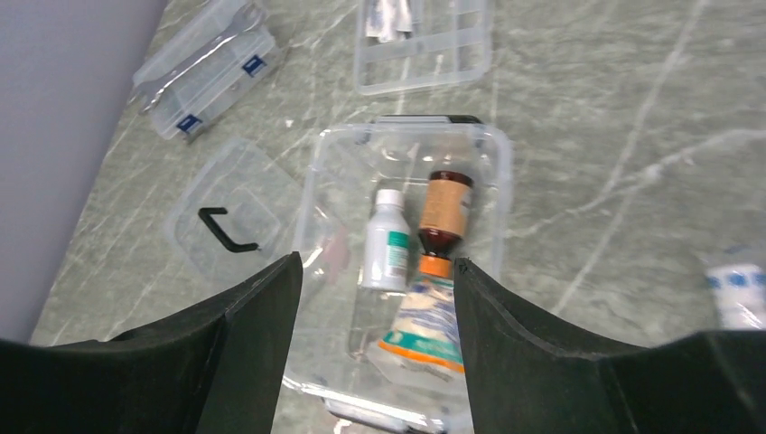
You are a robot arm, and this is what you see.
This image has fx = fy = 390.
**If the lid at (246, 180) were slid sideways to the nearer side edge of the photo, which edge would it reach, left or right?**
left

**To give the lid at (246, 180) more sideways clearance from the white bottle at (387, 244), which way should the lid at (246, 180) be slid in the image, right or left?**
left

